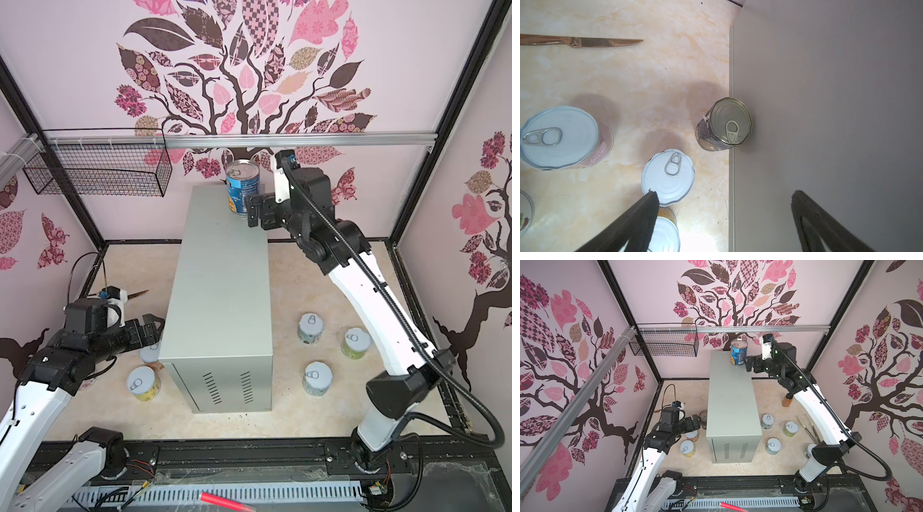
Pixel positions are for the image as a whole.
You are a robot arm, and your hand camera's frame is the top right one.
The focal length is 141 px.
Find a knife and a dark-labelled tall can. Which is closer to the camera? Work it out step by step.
Knife: pixel (583, 42), depth: about 26.0 cm
Dark-labelled tall can: pixel (725, 124), depth: about 21.7 cm
Depths: 21.7 < 26.0
Closer: dark-labelled tall can
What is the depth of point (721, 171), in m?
0.303
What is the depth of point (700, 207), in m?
0.270
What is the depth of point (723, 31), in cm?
40.6
